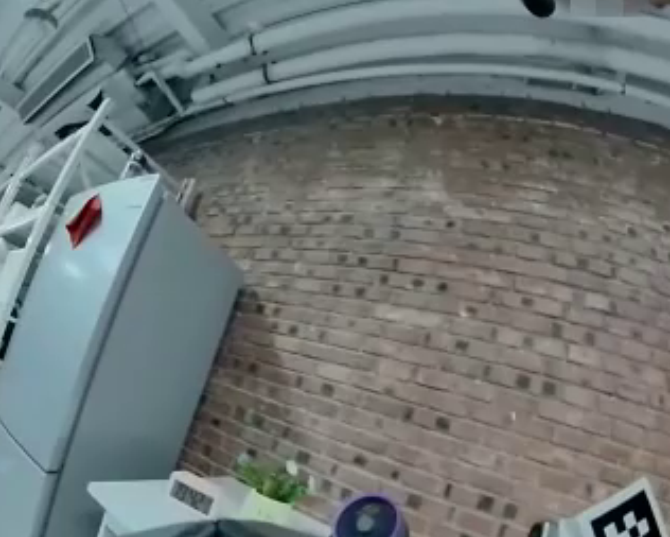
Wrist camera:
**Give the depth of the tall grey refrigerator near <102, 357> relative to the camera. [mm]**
around 625 mm

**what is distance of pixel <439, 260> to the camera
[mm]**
around 1144 mm

